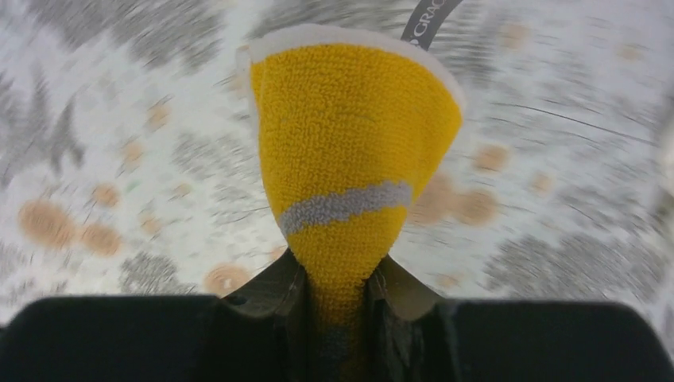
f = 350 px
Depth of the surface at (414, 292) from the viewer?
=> 3.1 inches
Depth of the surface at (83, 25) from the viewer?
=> 8.5 inches
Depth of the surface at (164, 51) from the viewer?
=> 8.7 inches
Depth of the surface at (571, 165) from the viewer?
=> 10.0 inches
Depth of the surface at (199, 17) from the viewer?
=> 8.5 inches
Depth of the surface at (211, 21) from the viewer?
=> 8.5 inches
